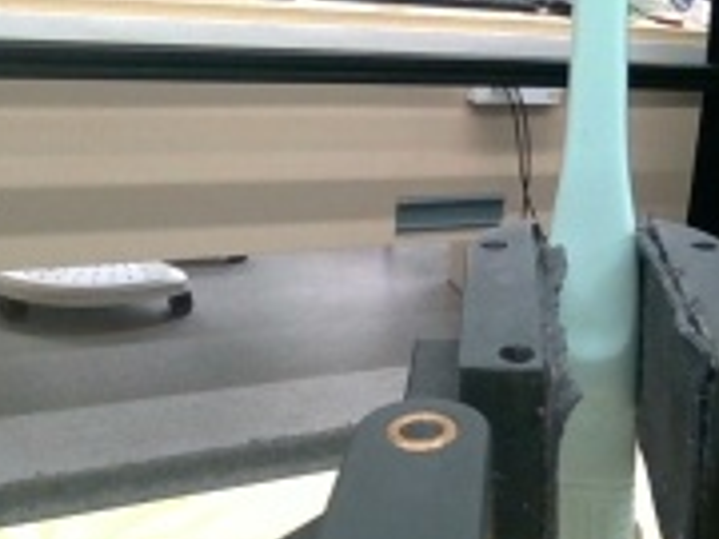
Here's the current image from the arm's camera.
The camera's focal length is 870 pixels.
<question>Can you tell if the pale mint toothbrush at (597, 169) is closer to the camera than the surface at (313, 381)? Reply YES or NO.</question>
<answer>YES</answer>
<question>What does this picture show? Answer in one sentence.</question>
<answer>A dark gripper holds a slim, pale mint object upright between its jaws, with a beige panel and a grey floor behind it.</answer>
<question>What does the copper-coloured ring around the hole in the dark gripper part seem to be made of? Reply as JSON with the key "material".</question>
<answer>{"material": "metal"}</answer>
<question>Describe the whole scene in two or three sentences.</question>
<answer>In the foreground on the right, a dark gripper with rough-edged pads clasps a smooth, pale mint object. Behind it is a beige panel with a dark bar above it and thin cables hanging down. A grey floor is visible below the panel, with a white base on dark feet at the left.</answer>
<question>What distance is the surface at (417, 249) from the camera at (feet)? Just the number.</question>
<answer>9</answer>
